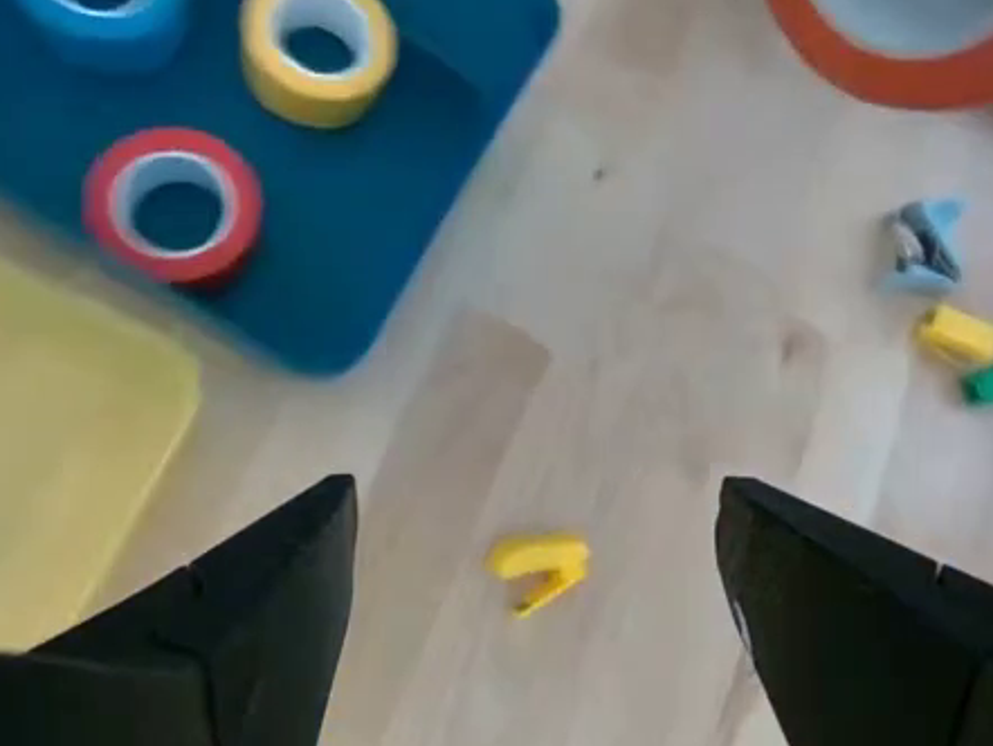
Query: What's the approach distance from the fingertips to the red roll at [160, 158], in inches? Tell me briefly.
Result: The red roll at [160, 158] is 7.7 in ahead.
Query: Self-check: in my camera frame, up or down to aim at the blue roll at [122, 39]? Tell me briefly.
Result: Nudge it up.
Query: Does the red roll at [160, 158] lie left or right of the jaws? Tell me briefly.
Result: Going by the photo, left.
